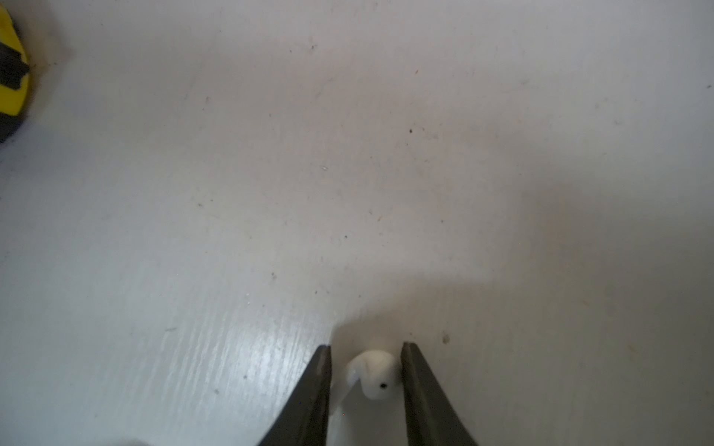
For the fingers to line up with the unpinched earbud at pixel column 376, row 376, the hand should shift 0.5 centimeters to the right.
